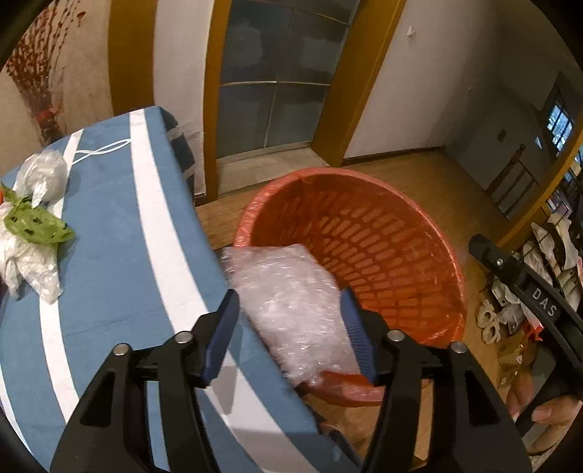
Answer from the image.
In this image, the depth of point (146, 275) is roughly 14.5 cm.
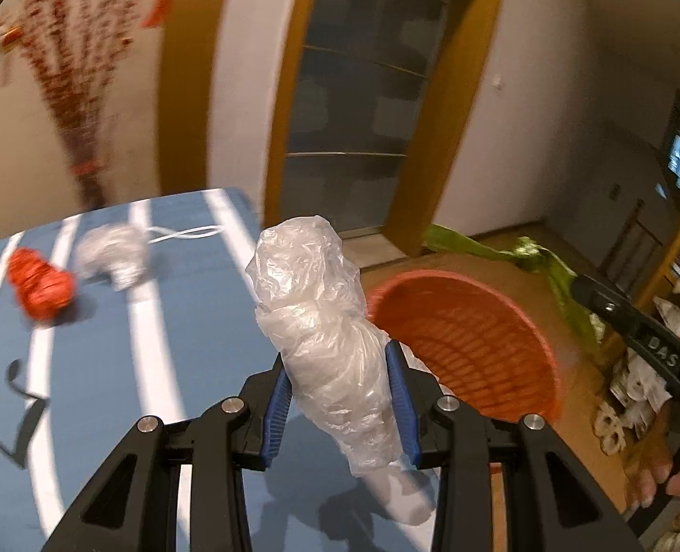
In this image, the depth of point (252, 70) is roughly 67.5 cm.
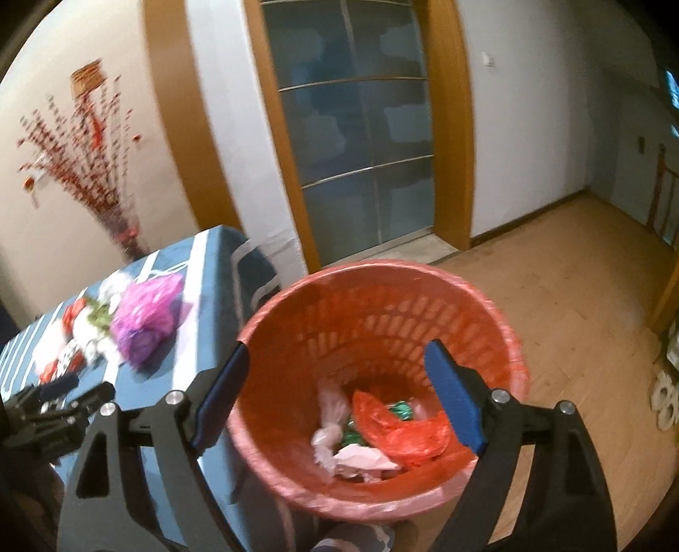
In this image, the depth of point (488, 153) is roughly 123.8 cm.
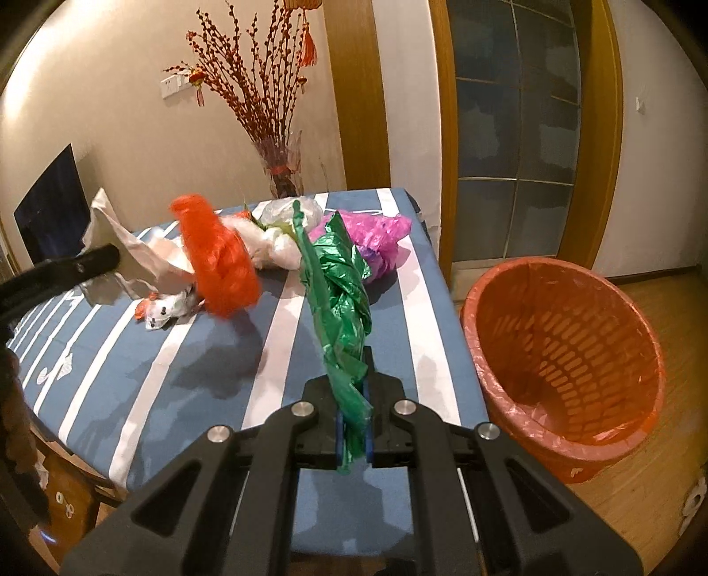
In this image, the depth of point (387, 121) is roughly 80.8 cm.
